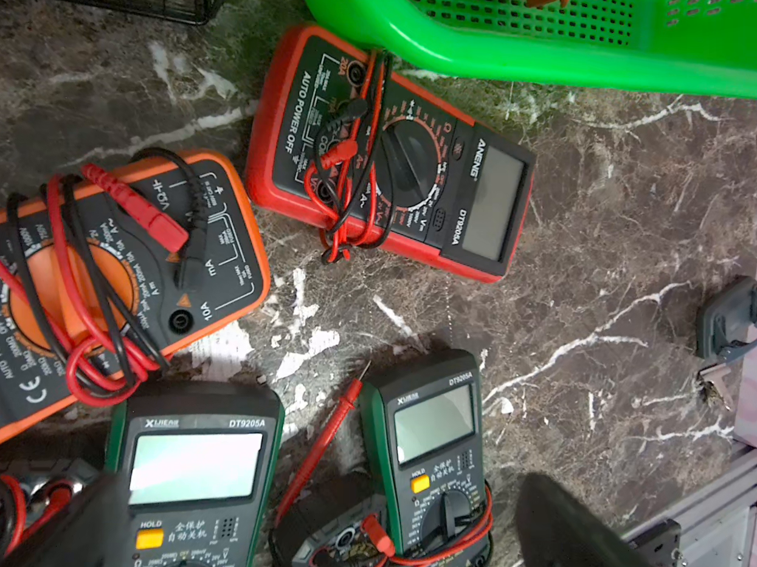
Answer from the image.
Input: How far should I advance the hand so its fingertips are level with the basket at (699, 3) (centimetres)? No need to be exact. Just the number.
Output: 29
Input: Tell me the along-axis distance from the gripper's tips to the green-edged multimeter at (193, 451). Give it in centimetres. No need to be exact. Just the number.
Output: 8
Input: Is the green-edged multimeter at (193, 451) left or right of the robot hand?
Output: left
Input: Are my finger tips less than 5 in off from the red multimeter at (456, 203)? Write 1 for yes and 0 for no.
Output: 0
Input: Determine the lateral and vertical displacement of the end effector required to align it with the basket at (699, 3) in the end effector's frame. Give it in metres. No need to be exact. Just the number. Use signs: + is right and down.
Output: 0.28, -0.11
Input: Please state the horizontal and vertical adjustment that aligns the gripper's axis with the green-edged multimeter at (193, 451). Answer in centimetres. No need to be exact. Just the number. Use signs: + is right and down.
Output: -7, 8
